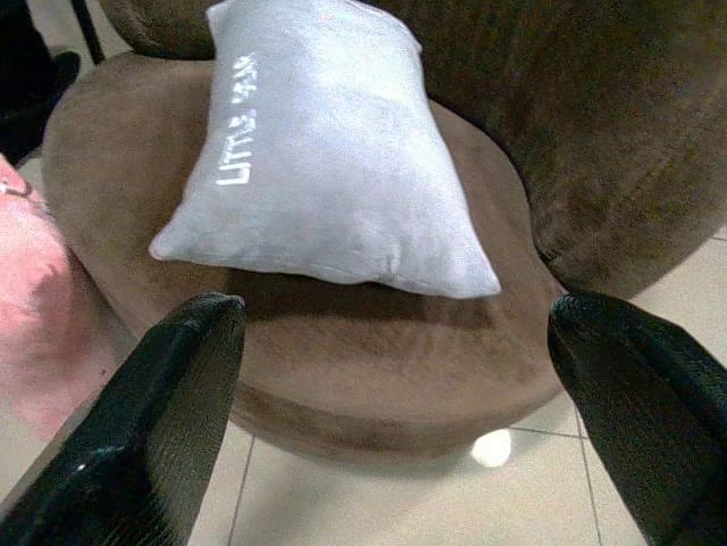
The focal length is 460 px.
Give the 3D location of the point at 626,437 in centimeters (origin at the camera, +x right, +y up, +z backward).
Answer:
(4.5, -2.9, -7.7)

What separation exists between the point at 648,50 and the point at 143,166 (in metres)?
0.538

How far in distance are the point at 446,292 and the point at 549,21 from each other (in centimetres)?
39.5

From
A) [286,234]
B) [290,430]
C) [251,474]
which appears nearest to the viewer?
[286,234]

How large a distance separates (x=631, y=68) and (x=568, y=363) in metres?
0.471

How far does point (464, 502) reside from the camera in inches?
28.59

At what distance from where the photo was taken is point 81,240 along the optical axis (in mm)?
504

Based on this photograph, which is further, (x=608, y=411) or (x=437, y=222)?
(x=437, y=222)

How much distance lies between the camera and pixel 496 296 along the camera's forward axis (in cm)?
49.8

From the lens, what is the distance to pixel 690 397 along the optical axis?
6.3 centimetres

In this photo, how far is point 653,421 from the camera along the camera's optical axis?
70 millimetres

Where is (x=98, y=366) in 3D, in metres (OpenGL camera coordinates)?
(-0.358, -0.136, -0.631)

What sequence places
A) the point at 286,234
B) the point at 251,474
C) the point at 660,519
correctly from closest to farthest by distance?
the point at 660,519, the point at 286,234, the point at 251,474

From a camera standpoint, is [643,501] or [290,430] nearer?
[643,501]

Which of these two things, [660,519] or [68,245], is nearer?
[660,519]

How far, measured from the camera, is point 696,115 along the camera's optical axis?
0.394m

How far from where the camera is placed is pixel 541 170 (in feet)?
1.866

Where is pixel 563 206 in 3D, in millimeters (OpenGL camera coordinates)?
(221, 66, -497)

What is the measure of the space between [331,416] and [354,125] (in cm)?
27.7

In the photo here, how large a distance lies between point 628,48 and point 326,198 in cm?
35.8

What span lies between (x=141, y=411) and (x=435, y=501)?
76.4 centimetres

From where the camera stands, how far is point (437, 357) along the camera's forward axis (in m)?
0.451

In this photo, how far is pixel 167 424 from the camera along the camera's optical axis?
6.4 centimetres
